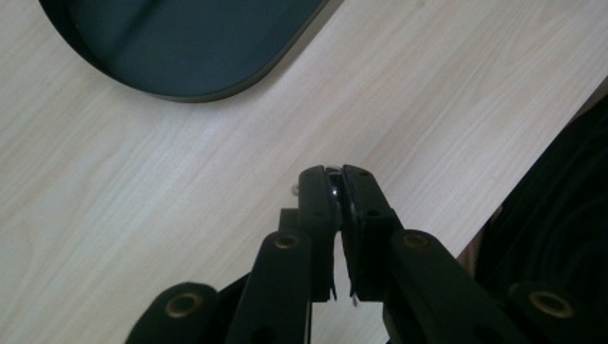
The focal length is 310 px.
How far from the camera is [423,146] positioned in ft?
0.77

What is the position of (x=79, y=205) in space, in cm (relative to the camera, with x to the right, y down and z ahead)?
(-14.9, 2.2, 20.5)

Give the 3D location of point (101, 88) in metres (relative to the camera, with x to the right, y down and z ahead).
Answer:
(-0.132, -0.055, 0.201)

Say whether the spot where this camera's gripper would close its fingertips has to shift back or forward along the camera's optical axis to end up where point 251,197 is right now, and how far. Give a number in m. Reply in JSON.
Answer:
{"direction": "forward", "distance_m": 0.106}

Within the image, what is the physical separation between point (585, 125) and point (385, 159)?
212 millimetres

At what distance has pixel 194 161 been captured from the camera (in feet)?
0.70

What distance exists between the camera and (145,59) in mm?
203

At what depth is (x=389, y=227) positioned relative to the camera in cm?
7.9

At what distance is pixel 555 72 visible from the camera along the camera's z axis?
0.795 ft

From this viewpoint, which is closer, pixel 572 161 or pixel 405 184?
pixel 405 184

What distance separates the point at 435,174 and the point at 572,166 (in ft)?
0.50

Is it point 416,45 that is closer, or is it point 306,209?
point 306,209

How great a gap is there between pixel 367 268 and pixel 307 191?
0.094 feet

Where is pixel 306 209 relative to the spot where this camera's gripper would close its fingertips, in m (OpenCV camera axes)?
(-0.009, 0.003, -0.029)

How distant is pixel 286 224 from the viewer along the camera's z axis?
0.09m

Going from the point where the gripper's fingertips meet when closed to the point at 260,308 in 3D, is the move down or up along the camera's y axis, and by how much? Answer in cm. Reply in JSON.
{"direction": "down", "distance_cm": 1.6}

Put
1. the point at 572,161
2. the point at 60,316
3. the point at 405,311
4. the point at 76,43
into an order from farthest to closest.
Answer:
the point at 572,161, the point at 60,316, the point at 76,43, the point at 405,311

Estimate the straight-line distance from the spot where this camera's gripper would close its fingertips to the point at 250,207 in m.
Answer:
0.12

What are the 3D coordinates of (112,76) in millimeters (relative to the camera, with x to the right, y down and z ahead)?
(-117, -58, 189)

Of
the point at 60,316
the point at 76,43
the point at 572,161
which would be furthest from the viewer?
the point at 572,161

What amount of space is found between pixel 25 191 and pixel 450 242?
30.0 centimetres

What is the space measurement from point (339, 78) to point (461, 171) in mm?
118

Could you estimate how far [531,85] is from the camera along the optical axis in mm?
241

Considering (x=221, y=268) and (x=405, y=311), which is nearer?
(x=405, y=311)

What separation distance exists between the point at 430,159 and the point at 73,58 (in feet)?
0.83

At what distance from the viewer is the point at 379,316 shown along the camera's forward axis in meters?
0.24

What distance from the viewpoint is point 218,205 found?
0.22m
